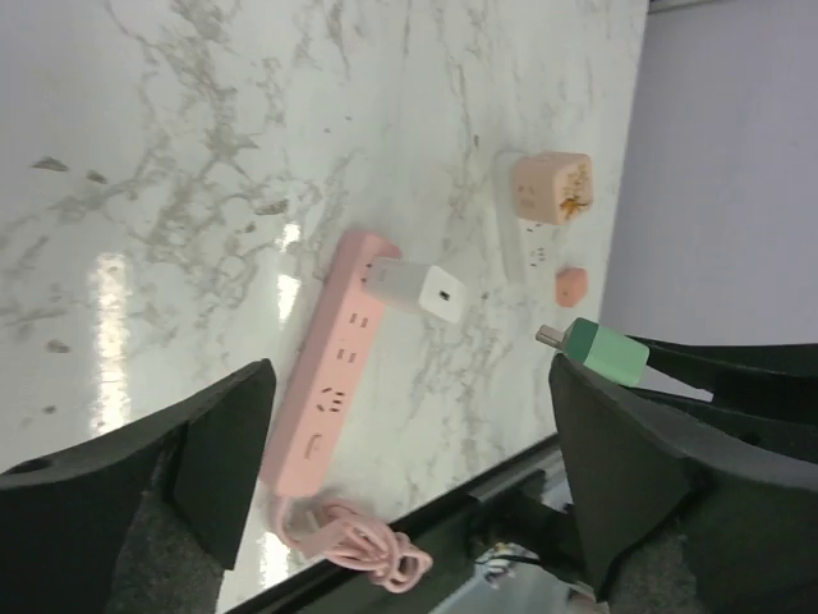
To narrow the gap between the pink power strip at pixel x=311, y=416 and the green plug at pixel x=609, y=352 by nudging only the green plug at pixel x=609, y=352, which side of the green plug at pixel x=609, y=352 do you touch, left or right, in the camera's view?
right

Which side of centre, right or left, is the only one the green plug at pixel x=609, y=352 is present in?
right

